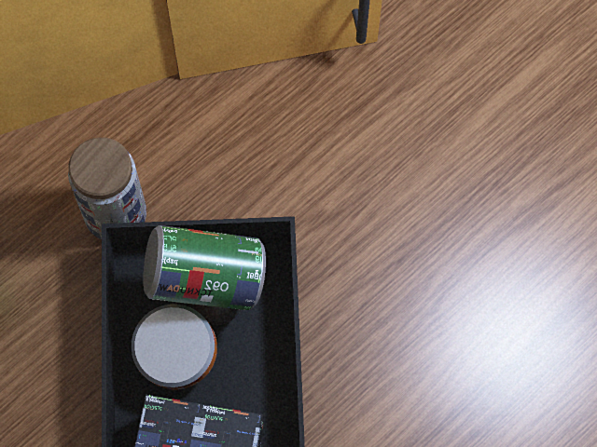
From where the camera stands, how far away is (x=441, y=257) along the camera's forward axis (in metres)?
1.64

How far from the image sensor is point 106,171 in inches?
59.64

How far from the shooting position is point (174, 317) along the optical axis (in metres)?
1.54

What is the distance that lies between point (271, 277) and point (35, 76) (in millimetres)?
328

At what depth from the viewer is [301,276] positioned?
1.63m

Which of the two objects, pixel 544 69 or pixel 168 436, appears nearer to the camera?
pixel 168 436

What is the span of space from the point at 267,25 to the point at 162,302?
316 millimetres

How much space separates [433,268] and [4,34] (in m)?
0.51

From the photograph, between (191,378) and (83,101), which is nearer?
(191,378)

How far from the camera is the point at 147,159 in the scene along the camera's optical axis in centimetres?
167.6

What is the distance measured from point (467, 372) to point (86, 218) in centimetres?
43.2

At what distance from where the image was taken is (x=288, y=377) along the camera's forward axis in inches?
62.68

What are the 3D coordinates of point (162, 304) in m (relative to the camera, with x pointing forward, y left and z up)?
(1.618, 0.145, -0.086)

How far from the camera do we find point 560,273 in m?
1.63

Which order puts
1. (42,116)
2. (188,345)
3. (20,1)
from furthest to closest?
(42,116), (188,345), (20,1)

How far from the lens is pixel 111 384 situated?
156.1cm

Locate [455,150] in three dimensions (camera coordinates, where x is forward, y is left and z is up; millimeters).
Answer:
(1680, -174, 81)
